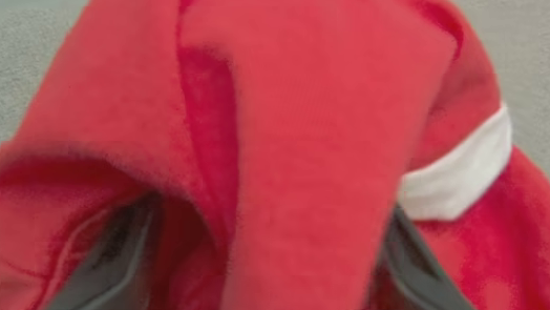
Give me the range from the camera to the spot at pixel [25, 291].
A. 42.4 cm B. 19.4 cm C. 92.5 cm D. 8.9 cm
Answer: D.
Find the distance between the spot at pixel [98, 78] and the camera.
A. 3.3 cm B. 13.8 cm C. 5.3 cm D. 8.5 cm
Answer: D.
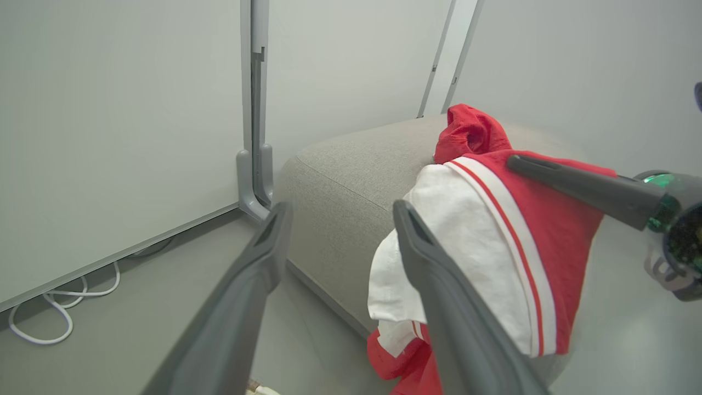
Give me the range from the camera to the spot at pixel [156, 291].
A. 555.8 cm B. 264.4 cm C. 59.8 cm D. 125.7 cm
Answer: C.
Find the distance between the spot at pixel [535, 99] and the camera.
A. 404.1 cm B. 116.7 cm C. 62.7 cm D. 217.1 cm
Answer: B.
